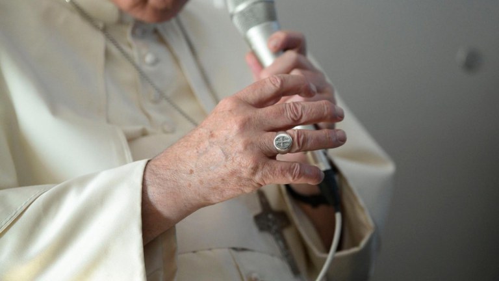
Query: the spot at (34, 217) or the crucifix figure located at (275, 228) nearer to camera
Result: the spot at (34, 217)
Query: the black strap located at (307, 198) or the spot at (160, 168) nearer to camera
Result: the spot at (160, 168)
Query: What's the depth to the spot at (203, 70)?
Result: ~71.3 cm
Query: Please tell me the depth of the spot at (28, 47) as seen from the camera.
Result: ~57.1 cm
